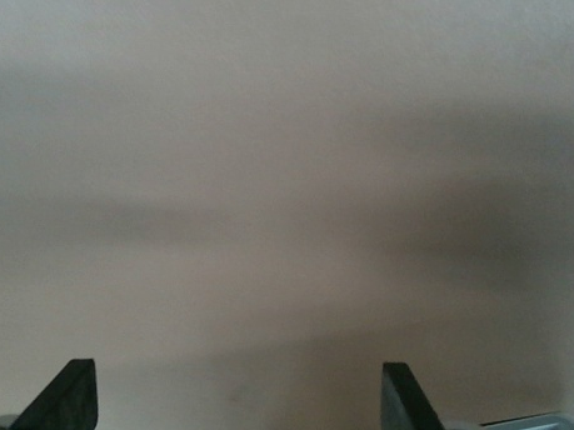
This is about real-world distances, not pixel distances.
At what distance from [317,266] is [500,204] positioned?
0.14 metres

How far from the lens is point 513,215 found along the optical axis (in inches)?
13.99

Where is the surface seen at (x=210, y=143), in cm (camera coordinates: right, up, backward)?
(-5.3, 5.0, -33.5)

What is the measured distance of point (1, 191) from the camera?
0.34 meters

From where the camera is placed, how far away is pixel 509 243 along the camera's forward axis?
14.28 inches

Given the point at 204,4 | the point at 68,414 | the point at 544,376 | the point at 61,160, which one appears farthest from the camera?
the point at 544,376

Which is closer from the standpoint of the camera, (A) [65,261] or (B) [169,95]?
(B) [169,95]

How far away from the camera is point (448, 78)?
323 mm

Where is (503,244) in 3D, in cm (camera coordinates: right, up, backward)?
(15.9, -2.1, -36.3)

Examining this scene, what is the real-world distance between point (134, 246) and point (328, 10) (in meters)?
0.22

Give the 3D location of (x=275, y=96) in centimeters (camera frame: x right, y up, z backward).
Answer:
(-0.8, 8.0, -32.5)

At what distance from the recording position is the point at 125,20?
30.7 centimetres

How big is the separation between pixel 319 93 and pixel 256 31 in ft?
0.19

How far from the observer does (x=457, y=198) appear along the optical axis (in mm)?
350

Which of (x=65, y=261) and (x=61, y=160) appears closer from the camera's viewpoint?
(x=61, y=160)

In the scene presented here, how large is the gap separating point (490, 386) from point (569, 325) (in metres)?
0.08

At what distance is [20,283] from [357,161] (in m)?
0.27

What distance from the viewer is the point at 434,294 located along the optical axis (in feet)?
1.23

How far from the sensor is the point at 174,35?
31.1 cm

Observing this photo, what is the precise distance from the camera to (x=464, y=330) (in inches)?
15.25

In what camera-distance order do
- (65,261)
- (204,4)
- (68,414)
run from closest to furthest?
1. (68,414)
2. (204,4)
3. (65,261)

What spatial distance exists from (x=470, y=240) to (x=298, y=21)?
19.9 centimetres

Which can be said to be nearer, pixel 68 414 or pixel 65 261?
pixel 68 414
